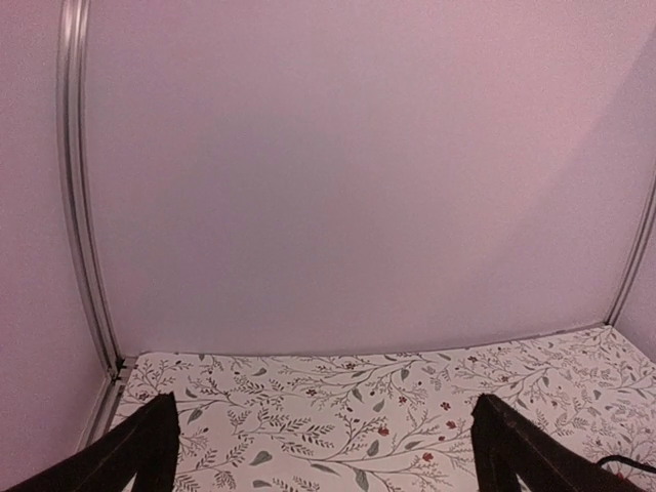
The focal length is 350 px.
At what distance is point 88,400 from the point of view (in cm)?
43.0

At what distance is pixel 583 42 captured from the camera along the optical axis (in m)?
0.446

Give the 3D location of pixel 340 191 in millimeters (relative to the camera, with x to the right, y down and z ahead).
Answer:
(22, -71, 491)

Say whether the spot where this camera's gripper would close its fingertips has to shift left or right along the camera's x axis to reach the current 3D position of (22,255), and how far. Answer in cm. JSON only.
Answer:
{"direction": "left", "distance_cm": 35.5}

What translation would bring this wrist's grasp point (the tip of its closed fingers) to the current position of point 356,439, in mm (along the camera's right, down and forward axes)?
(42, 219, 333)

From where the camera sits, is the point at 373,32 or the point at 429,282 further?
the point at 429,282

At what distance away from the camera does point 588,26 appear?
17.11 inches

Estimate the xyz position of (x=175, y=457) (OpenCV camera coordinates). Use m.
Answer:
(-0.046, 0.067, 0.087)

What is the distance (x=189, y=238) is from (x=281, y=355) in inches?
10.10

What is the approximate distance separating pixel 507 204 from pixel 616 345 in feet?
1.675

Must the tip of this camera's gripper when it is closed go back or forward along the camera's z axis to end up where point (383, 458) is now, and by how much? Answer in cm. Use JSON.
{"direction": "forward", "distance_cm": 30.3}

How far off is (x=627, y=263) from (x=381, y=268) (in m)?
0.712

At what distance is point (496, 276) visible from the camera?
1.957 ft

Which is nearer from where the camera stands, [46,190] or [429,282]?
[46,190]

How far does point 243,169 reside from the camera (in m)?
0.458

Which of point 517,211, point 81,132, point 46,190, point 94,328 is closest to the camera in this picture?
point 46,190

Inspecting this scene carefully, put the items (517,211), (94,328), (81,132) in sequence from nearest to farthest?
(81,132)
(94,328)
(517,211)

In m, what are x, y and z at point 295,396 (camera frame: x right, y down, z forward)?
(-0.045, 0.236, 0.496)

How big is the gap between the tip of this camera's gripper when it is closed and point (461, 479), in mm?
411

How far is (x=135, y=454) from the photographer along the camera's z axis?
0.219 feet

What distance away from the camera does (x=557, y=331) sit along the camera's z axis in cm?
68.9

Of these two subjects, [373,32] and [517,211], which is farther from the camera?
[517,211]

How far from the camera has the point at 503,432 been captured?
2.88 inches

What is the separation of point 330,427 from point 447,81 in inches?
20.54

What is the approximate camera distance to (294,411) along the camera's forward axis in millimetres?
466

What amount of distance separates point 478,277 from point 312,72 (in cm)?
44.3

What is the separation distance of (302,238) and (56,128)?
39.0 cm
